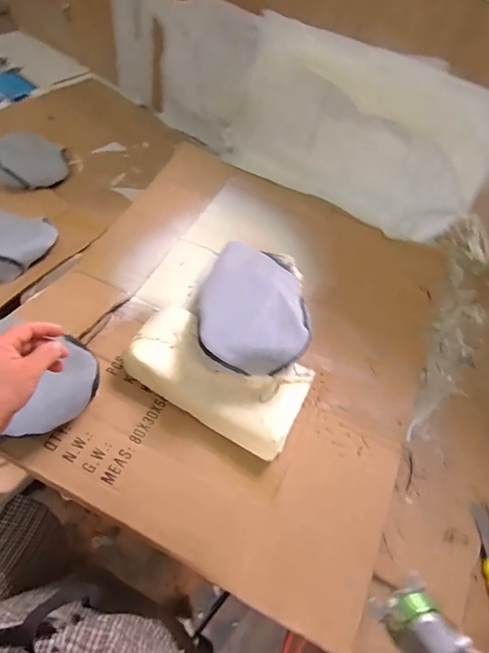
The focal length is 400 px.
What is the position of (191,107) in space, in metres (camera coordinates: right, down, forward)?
(-0.158, -0.653, 1.183)

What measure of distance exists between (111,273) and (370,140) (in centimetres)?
63.6

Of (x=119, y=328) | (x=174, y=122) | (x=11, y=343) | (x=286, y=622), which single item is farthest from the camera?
(x=174, y=122)

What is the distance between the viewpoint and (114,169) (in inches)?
44.68

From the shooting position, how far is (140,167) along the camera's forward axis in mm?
1156

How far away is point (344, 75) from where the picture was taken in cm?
85.1

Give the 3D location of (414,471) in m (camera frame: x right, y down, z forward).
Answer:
(0.267, 0.228, 0.624)

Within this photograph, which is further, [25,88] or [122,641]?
[25,88]

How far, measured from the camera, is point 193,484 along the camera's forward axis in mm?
583

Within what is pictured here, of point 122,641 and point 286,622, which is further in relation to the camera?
point 286,622

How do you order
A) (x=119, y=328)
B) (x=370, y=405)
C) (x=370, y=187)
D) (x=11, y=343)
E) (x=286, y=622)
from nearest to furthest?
(x=11, y=343) < (x=286, y=622) < (x=370, y=405) < (x=119, y=328) < (x=370, y=187)

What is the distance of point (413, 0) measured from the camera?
0.72 m

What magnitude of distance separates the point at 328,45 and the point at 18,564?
114.7 cm

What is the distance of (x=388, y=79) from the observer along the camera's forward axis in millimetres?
804

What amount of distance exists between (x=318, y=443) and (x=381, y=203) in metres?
0.61

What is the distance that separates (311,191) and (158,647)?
0.94m

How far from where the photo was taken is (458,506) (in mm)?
596

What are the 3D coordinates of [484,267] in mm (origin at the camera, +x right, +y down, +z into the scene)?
(542, -133, 895)

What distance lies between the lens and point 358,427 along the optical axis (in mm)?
628

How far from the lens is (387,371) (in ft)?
2.20

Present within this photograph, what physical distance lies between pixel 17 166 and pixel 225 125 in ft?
1.86

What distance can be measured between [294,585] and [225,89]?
43.78 inches

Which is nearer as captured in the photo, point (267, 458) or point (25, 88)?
point (267, 458)
